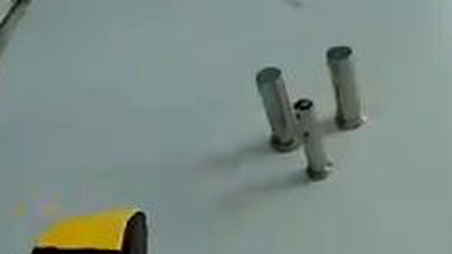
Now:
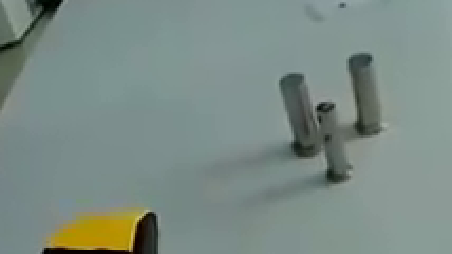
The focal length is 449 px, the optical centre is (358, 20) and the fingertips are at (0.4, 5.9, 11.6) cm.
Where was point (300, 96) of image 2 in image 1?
[278, 91]
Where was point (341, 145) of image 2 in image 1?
[320, 140]
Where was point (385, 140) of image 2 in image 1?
[366, 134]
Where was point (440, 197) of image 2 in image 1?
[423, 193]
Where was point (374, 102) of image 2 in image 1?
[354, 96]
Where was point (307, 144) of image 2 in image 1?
[285, 140]
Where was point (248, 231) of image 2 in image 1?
[230, 229]
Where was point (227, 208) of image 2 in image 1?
[210, 205]
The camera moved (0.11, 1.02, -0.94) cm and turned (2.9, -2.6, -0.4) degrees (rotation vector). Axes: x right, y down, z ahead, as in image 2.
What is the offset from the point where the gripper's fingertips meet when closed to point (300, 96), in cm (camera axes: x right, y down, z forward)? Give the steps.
Same point in image 1: (278, 91)
Lens distortion: small
Without the rotation = (278, 91) rotated by (-2.9, 2.6, 0.4) degrees = (298, 113)
Shift in y = 113 - 96 = 17 px
Pixels from centre = 113 - 20 = 93 px
Depth = (focal length * move down - pixels from centre * move ahead) / shift = (449 * 1.02 - 93 * (-0.94)) / 17 = (457.98 - (-87.42)) / 17 = 545.4 / 17 = 32.1 cm
Right of the camera = (x - centre x) * depth / focal length = (300 - 358) * 32.1 / 449 = -4.1 cm
Down from the camera = (y - centre y) * depth / focal length = (96 - 20) * 32.1 / 449 = 5.4 cm
Offset = (right, down, depth) - fingertips = (-4.1, 5.4, 32.1) - (0.4, 5.9, 11.6) = (-4.5, -0.5, 20.5) cm
Between the fingers? no
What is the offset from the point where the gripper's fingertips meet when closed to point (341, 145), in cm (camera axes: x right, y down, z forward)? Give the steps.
Same point in image 1: (320, 140)
Lens distortion: small
Without the rotation = (320, 140) rotated by (-2.9, 2.6, 0.4) degrees = (339, 164)
Shift in y = 164 - 145 = 19 px
Pixels from centre = 164 - 20 = 144 px
Depth = (focal length * move down - pixels from centre * move ahead) / shift = (449 * 1.02 - 144 * (-0.94)) / 19 = (457.98 - (-135.36)) / 19 = 593.34 / 19 = 31.2 cm
Right of the camera ≈ -1.2 cm
Down from the camera ≈ 8.9 cm
Offset = (right, down, depth) - fingertips = (-1.2, 8.9, 31.2) - (0.4, 5.9, 11.6) = (-1.6, 3.0, 19.6) cm
Between the fingers? no
